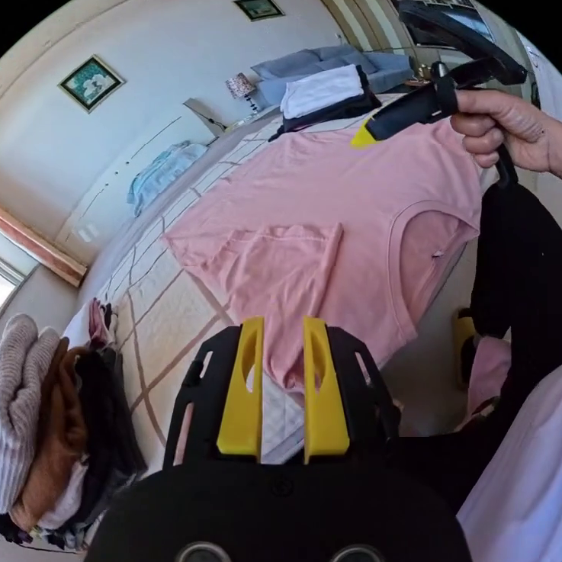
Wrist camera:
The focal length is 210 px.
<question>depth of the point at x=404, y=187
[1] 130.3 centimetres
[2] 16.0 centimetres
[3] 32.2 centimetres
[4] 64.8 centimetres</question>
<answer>[3] 32.2 centimetres</answer>
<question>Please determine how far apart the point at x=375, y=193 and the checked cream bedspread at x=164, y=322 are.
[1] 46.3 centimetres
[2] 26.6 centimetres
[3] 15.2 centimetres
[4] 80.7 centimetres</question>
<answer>[1] 46.3 centimetres</answer>
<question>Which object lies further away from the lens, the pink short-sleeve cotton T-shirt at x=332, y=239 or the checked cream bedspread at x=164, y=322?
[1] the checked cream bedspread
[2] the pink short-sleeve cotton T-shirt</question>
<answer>[1] the checked cream bedspread</answer>
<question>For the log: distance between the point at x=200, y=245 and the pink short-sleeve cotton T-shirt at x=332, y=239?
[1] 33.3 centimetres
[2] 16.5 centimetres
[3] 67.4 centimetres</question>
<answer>[1] 33.3 centimetres</answer>
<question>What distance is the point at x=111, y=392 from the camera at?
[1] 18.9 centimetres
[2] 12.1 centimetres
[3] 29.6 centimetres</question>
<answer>[3] 29.6 centimetres</answer>
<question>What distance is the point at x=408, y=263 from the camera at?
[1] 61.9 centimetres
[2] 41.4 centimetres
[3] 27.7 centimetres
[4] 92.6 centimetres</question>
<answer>[3] 27.7 centimetres</answer>
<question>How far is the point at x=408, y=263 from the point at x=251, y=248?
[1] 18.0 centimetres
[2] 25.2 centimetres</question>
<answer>[2] 25.2 centimetres</answer>
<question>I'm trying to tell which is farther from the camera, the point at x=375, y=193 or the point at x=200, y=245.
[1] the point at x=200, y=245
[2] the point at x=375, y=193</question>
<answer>[1] the point at x=200, y=245</answer>
